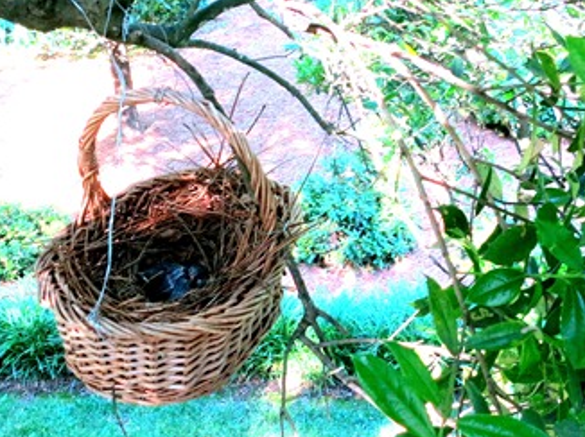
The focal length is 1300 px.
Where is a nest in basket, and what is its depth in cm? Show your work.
Position in the image: (169, 249)
Opposite edges: (43, 285), (291, 215)
Size in the image = sqrt((291 - 43)^2 + (285 - 215)^2) = 258 px
Real size ≈ 29.1 cm
Depth = focal length * real size / size in the image = 1300 * 29.1 / 258 = 146.6 cm
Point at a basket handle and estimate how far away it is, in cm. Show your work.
Position in the image: (194, 108)
Opposite edges: (81, 137), (262, 167)
Size in the image = sqrt((262 - 81)^2 + (167 - 137)^2) = 183 px
Real size ≈ 18.2 cm
Depth = focal length * real size / size in the image = 1300 * 18.2 / 183 = 129.3 cm
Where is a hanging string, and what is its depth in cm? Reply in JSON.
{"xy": [121, 86], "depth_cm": 113.9}
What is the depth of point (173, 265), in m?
1.559
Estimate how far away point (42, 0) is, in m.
1.223
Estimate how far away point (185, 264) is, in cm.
156.6
